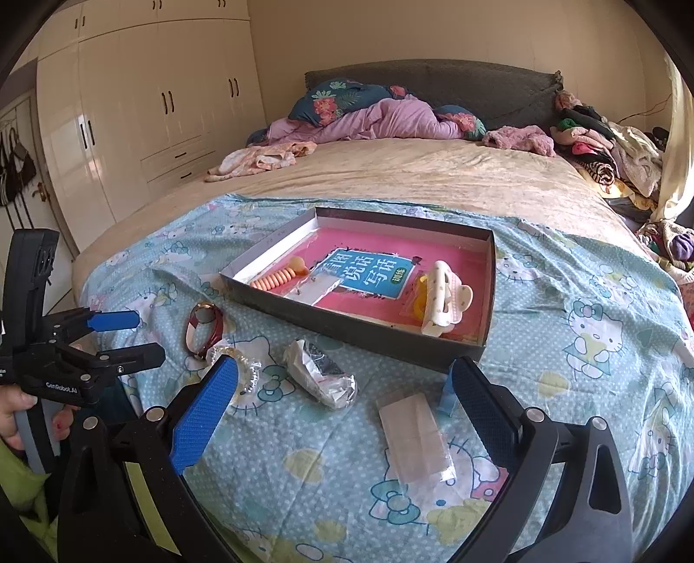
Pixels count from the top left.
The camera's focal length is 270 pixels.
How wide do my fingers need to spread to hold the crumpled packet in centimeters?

Maybe 3.5 centimeters.

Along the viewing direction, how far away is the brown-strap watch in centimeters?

The brown-strap watch sits about 30.0 centimeters away.

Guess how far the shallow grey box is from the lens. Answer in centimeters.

The shallow grey box sits about 24.3 centimeters away.

